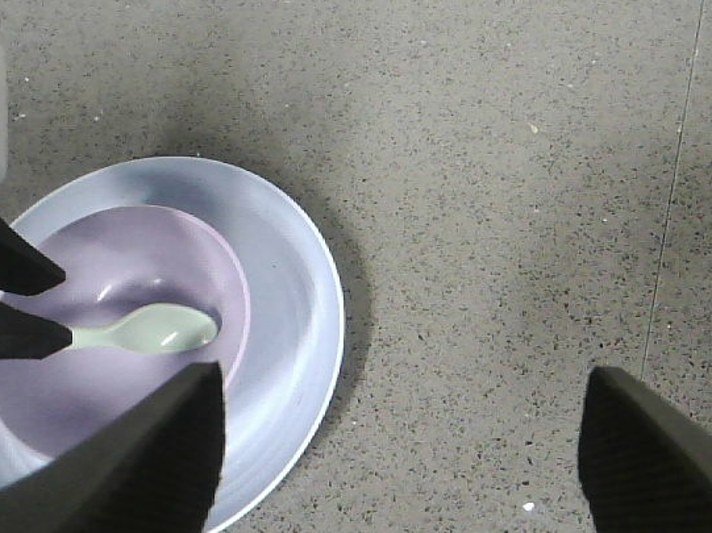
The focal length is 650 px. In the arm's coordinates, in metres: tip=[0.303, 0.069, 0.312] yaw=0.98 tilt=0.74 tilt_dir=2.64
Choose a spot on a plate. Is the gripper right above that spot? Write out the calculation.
Plate: pixel (280, 388)
Going straight down, the gripper lands at: (437, 468)
Error right in the picture: about -0.086 m
Error up in the picture: about 0.041 m
Picture right, in the arm's axes = (cos(yaw), sin(yaw)) = (cos(0.98), sin(0.98)) = (0.557, 0.830)
Picture up, in the arm's axes = (-sin(yaw), cos(yaw)) = (-0.830, 0.557)
Move = error right * picture right + error up * picture up = -0.086 * (0.557, 0.830) + 0.041 * (-0.830, 0.557) = (-0.082, -0.049) m
Target = tip + move = (0.303, 0.069) + (-0.082, -0.049) = (0.221, 0.020) m
Length of the move = sqrt((-0.082)^2 + (-0.049)^2) = 0.096 m
Lined up (within 0.02 m)? 0.096 >= 0.02, so no
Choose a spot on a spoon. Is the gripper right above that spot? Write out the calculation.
Spoon: pixel (161, 328)
Going straight down, the gripper lands at: (437, 468)
Error right in the picture: about -0.152 m
Error up in the picture: about 0.072 m
Picture right, in the arm's axes = (cos(yaw), sin(yaw)) = (cos(0.98), sin(0.98)) = (0.557, 0.830)
Picture up, in the arm's axes = (-sin(yaw), cos(yaw)) = (-0.830, 0.557)
Move = error right * picture right + error up * picture up = -0.152 * (0.557, 0.830) + 0.072 * (-0.830, 0.557) = (-0.144, -0.086) m
Target = tip + move = (0.303, 0.069) + (-0.144, -0.086) = (0.159, -0.017) m
Length of the move = sqrt((-0.144)^2 + (-0.086)^2) = 0.168 m
Lined up (within 0.02 m)? 0.168 >= 0.02, so no
